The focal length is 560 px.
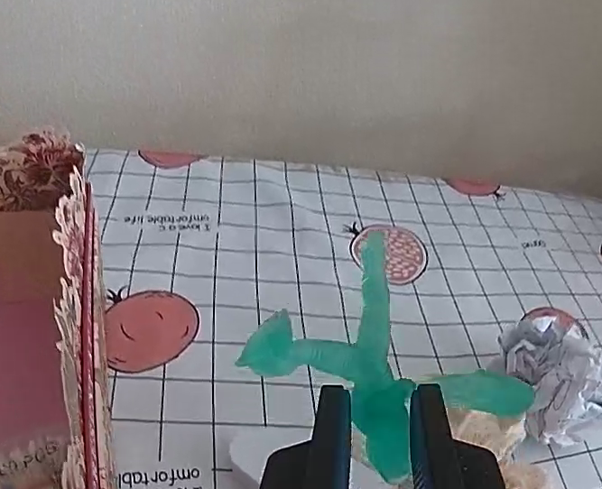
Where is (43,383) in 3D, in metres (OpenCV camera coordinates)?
(-0.151, 0.078, 0.290)

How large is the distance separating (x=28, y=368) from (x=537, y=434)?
30.3cm

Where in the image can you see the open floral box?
(78,326)

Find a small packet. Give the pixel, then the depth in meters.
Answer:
(20, 488), 0.210 meters

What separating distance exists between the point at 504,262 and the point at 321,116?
0.768ft

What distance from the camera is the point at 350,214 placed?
0.47 meters

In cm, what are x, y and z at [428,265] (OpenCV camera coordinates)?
(10.0, 1.7, 43.0)

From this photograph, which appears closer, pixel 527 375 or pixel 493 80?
pixel 527 375

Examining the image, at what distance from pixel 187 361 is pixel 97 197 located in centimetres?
18.0

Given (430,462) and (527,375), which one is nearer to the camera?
(430,462)

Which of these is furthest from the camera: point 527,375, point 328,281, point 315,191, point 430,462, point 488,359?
point 315,191

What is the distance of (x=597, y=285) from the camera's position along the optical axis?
1.464 ft

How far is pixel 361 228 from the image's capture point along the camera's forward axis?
452 millimetres

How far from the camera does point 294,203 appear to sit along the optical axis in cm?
46.0

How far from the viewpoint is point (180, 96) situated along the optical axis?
523mm

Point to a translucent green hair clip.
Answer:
(376,362)

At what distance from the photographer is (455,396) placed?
0.14 meters

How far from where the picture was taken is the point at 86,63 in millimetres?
490

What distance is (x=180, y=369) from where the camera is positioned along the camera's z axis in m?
0.32

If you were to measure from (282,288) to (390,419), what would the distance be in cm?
26.9
